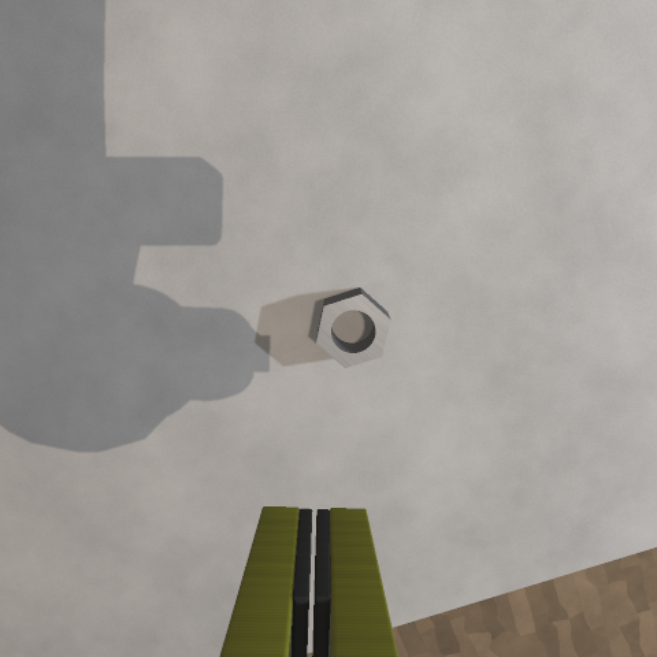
Q1. What is the lateral distance, with direction, from the gripper tips to the nut seen at (x=363, y=346)?
A1. right 2.0 centimeters

Q2. Before approaching the surface at (x=216, y=167), how far must I move horizontally and vertically to be lined up?
A2. left 4.8 centimeters, up 6.8 centimeters

Q3. If I wanted my jaws lined up with the surface at (x=96, y=420), how far would I slide sideways?
A3. left 11.8 centimeters

Q4. How far ahead of the fingertips, along the approach axis, is the nut seen at (x=363, y=346)?
A4. approx. 16.8 centimeters

Q5. how much further does the gripper need to advance to be level with the surface at (x=96, y=420)
A5. approx. 18.2 centimeters

